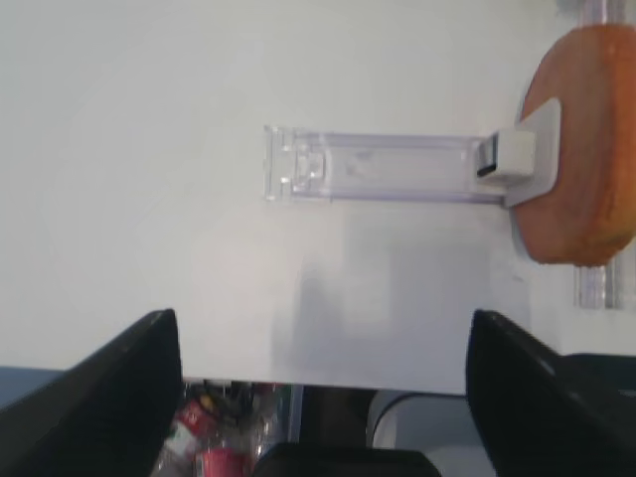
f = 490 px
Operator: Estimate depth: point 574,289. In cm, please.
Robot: Approx. 25.0 centimeters
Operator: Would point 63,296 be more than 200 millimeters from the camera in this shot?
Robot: Yes
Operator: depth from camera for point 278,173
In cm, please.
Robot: Approx. 25.9 centimeters
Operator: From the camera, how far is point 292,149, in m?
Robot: Approx. 0.260 meters
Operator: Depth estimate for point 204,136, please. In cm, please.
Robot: Approx. 26.2 centimeters
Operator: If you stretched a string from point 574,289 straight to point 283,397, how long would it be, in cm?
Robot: Approx. 15.8 centimeters
